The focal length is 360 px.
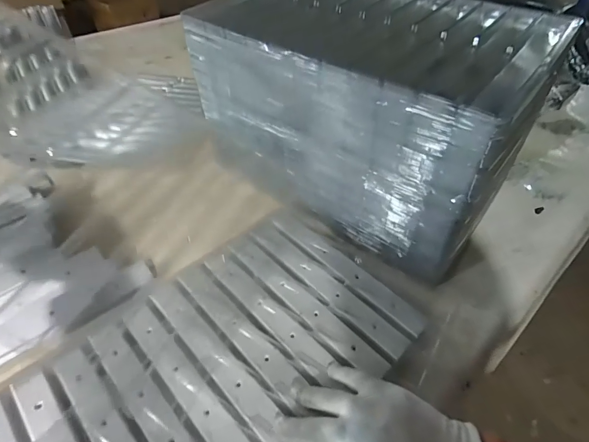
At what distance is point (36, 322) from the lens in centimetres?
43.8

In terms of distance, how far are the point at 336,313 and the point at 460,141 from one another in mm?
240

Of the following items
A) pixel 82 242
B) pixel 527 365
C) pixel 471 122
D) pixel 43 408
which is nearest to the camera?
pixel 471 122

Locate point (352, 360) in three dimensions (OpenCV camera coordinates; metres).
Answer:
(0.065, 0.154, 0.399)

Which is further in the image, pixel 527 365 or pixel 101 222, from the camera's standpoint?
pixel 527 365

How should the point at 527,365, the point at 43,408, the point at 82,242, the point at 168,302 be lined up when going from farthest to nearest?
the point at 527,365
the point at 82,242
the point at 168,302
the point at 43,408

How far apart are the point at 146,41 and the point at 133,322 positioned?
845 mm

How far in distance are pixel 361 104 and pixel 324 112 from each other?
0.05 meters

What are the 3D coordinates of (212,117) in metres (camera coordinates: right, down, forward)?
(-0.127, -0.163, 0.576)

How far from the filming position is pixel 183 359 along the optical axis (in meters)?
0.41

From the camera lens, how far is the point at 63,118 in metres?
0.50

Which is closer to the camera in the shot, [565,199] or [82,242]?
[82,242]

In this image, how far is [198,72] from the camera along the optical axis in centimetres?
52.9

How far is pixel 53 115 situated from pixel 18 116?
0.04 m

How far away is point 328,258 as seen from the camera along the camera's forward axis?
19.51 inches

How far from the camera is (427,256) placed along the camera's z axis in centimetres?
44.7

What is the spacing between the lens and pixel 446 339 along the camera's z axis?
1.353 ft

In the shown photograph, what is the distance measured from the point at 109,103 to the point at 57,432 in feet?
1.39

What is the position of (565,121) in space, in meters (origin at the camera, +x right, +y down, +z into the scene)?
(0.544, -0.201, 0.705)

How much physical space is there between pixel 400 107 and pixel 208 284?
0.31m

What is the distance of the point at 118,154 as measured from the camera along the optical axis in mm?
561

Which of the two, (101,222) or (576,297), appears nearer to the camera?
(101,222)

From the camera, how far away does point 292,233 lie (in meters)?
0.53
